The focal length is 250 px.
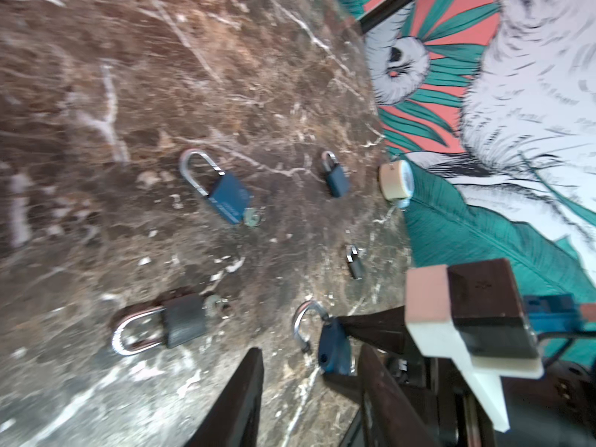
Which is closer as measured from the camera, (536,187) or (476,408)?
(476,408)

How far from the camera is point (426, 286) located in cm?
12.1

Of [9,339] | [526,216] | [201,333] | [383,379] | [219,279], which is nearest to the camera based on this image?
[383,379]

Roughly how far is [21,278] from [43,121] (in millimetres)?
89

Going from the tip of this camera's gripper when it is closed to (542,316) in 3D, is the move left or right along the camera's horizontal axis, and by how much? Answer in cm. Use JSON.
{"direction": "right", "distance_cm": 9.6}

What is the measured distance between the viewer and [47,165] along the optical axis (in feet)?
0.52

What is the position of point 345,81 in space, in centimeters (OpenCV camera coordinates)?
(10.3, -28.6, 52.6)

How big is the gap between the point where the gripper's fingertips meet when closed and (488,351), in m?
0.08

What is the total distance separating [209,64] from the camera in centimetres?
26.2

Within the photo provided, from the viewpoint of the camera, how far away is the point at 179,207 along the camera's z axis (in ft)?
0.71

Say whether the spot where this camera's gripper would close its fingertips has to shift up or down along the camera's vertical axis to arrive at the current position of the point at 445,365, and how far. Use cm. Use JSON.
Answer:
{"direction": "down", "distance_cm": 3.4}

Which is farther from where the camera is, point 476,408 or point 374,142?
point 374,142

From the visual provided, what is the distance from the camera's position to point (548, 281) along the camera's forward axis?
569 millimetres

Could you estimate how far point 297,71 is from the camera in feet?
1.26

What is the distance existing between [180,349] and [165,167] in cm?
13.6

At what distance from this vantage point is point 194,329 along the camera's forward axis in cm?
19.7

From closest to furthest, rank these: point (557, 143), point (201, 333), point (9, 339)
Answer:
1. point (9, 339)
2. point (201, 333)
3. point (557, 143)

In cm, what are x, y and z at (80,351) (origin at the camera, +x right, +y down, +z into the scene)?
(-13.0, 7.1, 15.7)

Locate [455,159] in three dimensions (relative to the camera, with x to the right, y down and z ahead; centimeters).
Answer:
(41.5, -15.7, 64.1)

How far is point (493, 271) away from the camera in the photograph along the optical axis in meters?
0.10

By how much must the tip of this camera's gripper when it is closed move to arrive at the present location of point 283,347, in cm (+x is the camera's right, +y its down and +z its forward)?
(-1.8, 7.8, 18.2)

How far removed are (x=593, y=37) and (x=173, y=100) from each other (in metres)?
0.77

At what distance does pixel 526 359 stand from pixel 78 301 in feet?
0.77

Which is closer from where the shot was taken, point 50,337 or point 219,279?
point 50,337

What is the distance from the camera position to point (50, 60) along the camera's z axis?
16.5 centimetres

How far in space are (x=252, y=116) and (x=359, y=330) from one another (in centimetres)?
24.3

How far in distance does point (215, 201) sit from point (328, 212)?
0.20m
